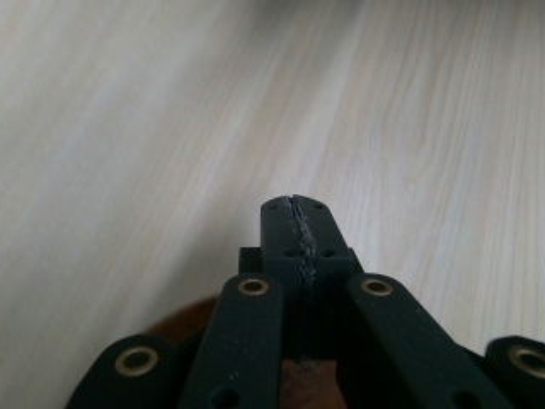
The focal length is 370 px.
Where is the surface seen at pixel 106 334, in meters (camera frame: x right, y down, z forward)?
(-0.047, 0.037, 0.102)

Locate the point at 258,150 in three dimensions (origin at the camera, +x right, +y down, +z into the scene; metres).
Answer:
(-0.005, -0.019, 0.134)

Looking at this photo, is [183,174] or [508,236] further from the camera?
[508,236]

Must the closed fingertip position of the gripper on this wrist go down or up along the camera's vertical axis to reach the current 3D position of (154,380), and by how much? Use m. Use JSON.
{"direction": "down", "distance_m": 0.017}

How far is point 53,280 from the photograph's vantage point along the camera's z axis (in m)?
0.10

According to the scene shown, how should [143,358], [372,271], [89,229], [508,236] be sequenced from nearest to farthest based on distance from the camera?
[143,358], [89,229], [372,271], [508,236]

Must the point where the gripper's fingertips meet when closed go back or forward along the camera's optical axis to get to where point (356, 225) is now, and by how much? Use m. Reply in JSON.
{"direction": "forward", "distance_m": 0.021}

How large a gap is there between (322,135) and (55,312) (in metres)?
0.11

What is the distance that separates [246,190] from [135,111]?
0.154 feet

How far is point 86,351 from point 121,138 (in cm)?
6.6

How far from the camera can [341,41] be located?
0.16 meters

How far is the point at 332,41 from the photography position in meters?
0.16

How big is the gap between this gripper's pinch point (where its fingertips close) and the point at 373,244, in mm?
38

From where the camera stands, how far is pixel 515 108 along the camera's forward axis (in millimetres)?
179

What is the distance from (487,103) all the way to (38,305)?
19.7 centimetres

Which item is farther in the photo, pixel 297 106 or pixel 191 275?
pixel 297 106

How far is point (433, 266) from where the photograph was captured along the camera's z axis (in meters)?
0.14

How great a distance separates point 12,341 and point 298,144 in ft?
0.35

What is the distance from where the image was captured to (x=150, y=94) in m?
0.13

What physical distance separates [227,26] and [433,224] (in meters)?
0.11

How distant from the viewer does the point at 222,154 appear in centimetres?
12.9

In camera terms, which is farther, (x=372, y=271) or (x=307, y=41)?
(x=307, y=41)

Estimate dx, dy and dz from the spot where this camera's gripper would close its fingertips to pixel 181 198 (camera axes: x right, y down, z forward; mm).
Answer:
(-35, -10, 7)

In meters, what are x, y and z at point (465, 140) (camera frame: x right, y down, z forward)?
(0.084, -0.028, 0.163)

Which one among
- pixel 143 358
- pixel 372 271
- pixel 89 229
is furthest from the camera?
pixel 372 271

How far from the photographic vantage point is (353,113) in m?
0.15

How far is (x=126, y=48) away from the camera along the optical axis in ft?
0.43
